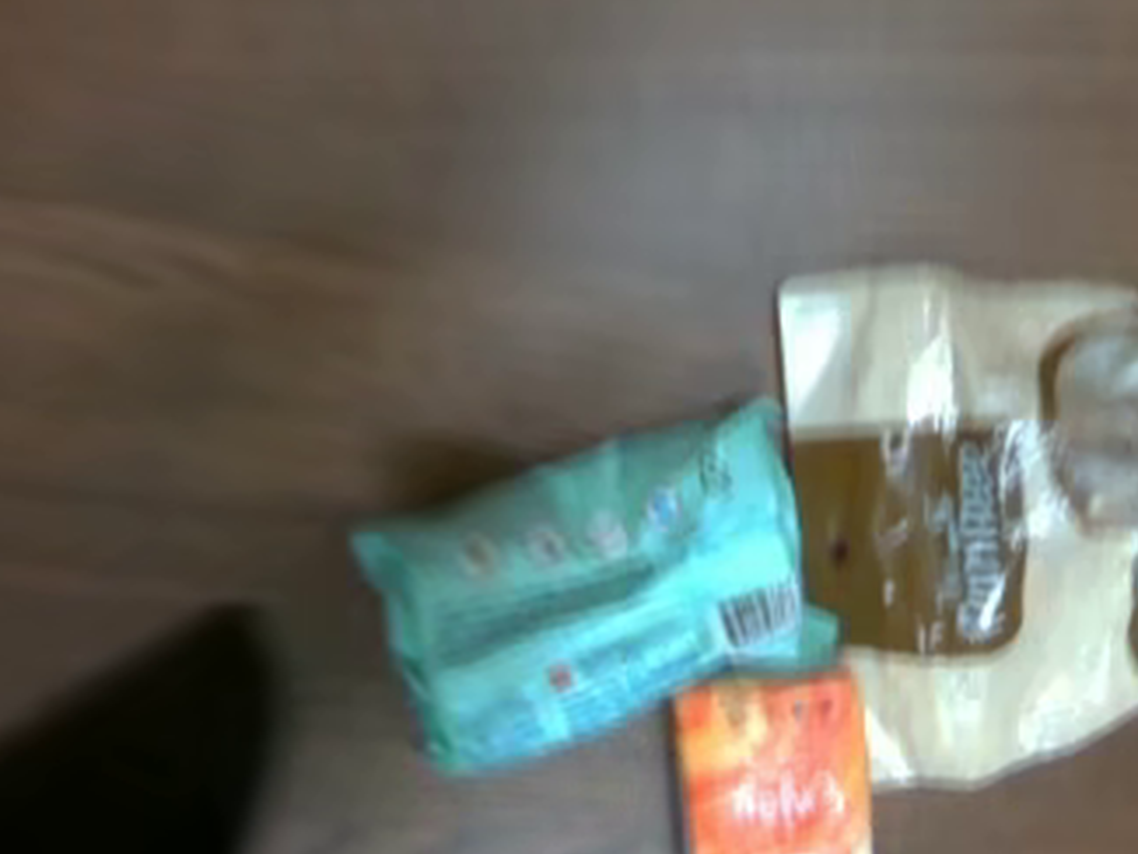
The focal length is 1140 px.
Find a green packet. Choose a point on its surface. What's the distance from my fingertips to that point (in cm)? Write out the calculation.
Where the fingertips would meet: pixel (730, 672), depth ~ 9.5 cm
Green packet: pixel (593, 582), depth ~ 30.1 cm
Forward = object depth - fingertip depth = 30.1 - 9.5 = 20.6 cm
Right of the fingertips ~ -3.8 cm
Down from the fingertips ~ 4.9 cm
Total distance = sqrt(forward**2 + right**2 + down**2) = sqrt(20.6**2 + (-3.8)**2 + 4.9**2) = 21.5 cm
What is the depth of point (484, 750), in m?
0.291
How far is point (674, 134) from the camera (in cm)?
33.1
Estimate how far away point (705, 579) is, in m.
0.309
